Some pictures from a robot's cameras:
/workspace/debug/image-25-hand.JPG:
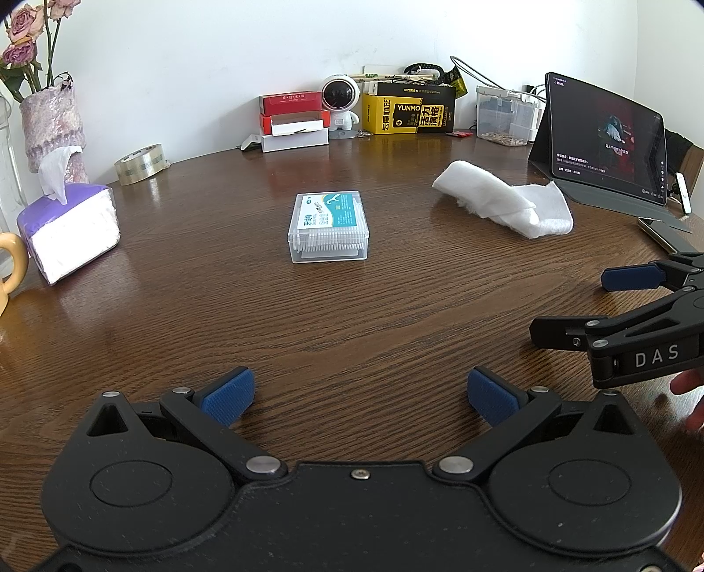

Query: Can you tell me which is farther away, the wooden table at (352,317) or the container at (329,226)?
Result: container
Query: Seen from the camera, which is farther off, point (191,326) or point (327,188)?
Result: point (327,188)
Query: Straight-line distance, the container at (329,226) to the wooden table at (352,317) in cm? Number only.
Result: 6.8
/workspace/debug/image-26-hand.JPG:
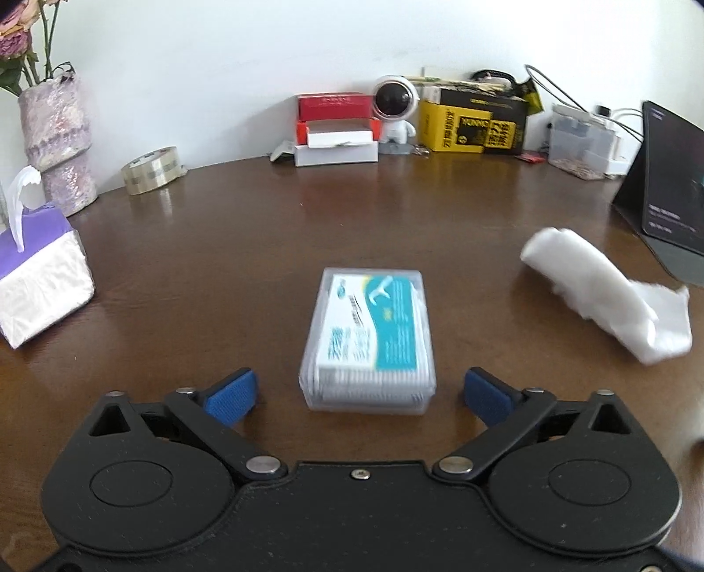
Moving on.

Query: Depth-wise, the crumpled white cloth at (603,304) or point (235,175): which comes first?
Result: crumpled white cloth at (603,304)
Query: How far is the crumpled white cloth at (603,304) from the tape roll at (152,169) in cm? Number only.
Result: 52.1
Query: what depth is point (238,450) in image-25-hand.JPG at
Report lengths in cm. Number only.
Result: 6.5
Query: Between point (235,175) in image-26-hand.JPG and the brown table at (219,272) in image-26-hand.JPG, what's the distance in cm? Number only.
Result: 23.6
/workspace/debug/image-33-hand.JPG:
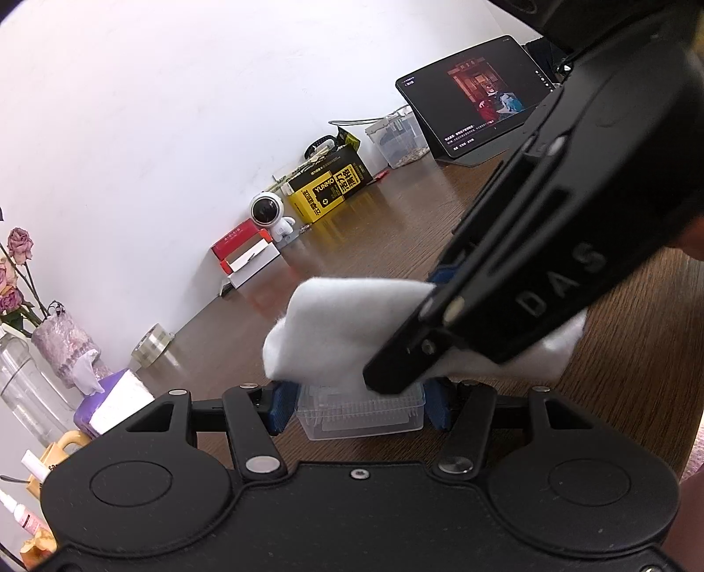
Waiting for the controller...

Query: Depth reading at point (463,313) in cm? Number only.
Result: 7.0
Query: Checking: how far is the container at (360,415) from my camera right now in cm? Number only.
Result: 12.2
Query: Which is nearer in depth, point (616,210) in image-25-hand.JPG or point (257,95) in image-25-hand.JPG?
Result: point (616,210) in image-25-hand.JPG
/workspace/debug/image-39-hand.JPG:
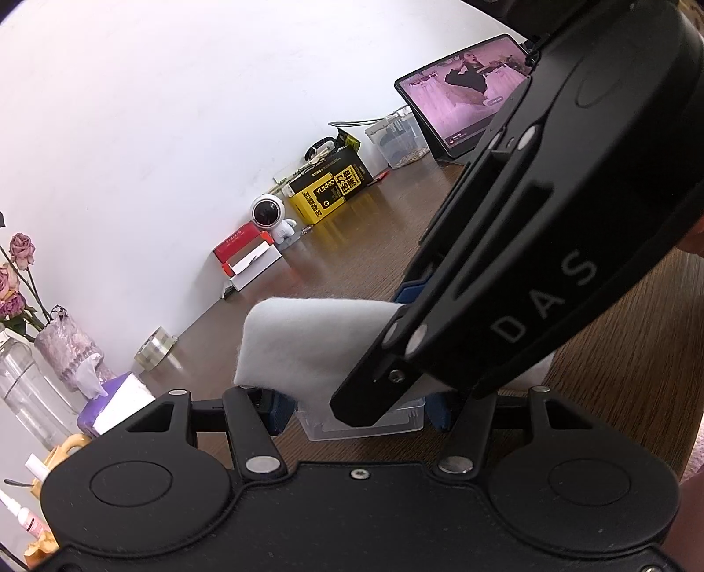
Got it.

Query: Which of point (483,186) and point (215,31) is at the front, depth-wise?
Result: point (483,186)
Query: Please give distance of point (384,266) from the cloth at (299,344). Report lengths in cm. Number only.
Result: 20.6
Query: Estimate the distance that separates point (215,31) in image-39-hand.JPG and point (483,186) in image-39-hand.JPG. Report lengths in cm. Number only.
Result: 88.4
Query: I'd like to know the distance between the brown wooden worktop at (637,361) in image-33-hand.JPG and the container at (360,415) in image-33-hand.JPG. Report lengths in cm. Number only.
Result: 11.8
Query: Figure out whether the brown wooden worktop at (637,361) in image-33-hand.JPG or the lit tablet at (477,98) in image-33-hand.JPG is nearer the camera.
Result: brown wooden worktop
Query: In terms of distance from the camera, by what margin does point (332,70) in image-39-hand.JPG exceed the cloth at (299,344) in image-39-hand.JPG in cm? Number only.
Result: 62.2
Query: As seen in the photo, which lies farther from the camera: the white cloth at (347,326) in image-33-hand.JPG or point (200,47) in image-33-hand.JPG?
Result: point (200,47) in image-33-hand.JPG
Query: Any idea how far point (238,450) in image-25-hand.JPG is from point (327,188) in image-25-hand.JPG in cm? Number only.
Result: 31.3
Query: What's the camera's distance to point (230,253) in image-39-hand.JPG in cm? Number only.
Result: 59.2
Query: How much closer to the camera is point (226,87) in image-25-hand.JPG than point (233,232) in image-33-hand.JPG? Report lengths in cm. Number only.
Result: 11.9
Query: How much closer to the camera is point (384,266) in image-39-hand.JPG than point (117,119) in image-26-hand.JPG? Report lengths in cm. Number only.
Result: 6.6
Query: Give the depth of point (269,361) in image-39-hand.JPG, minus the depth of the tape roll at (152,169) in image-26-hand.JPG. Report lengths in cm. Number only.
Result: -26.9
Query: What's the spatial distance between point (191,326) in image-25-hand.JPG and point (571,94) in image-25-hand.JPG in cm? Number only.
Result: 57.9
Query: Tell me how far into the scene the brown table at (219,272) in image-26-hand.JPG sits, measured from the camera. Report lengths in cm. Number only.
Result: 22.0
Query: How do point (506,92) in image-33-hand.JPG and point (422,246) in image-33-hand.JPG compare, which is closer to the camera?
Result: point (422,246) in image-33-hand.JPG
